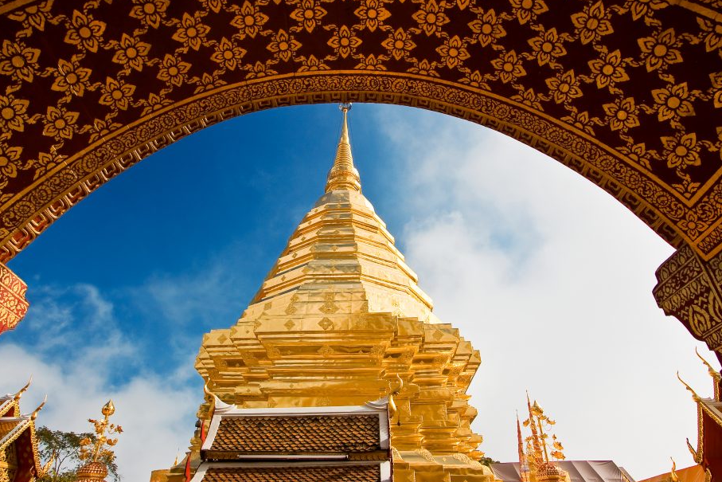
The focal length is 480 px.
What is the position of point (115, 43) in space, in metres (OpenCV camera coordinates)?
(-1.84, -1.47, 3.60)

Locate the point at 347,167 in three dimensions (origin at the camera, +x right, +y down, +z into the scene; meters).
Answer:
(-0.60, -3.05, 20.38)

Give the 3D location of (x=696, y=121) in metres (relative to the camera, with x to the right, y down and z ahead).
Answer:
(2.29, -0.81, 3.40)

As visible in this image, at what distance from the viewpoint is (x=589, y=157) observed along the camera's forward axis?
13.4 ft

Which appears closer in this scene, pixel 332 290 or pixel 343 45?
pixel 343 45

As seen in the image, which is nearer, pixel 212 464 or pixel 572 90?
pixel 572 90

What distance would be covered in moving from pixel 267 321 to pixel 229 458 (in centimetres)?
484

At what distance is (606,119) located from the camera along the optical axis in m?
3.84

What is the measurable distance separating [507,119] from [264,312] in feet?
28.4

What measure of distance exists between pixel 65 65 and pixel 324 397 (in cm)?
752

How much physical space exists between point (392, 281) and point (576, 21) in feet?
32.8

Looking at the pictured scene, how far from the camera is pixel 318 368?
32.5ft

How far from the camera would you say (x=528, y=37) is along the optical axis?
12.3ft

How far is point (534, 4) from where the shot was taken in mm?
3531

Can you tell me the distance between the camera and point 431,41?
403cm

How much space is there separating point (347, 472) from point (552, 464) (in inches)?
418

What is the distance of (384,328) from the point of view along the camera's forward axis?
9.89m

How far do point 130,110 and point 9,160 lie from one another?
3.17ft

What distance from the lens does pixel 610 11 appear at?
335 cm

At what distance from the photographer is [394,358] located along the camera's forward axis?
10.3m

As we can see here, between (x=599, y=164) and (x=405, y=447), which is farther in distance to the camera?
(x=405, y=447)

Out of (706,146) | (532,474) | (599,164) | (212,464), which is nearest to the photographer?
(706,146)

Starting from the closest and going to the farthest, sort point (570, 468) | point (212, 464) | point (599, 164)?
point (599, 164)
point (212, 464)
point (570, 468)
